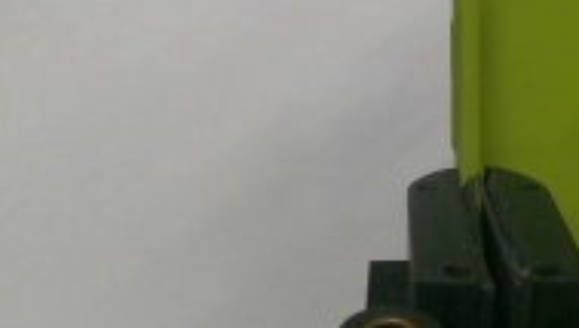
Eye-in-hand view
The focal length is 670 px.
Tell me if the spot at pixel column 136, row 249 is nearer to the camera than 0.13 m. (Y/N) N
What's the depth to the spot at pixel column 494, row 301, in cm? The camera is 7.7 cm from the spot at pixel column 494, row 301.
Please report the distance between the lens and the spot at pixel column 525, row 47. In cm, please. Estimated at 11.6 cm.
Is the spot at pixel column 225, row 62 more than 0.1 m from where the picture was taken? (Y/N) Y
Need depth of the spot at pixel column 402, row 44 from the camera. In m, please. Approximately 0.277 m.
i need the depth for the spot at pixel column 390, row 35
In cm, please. Maybe 28.1 cm.
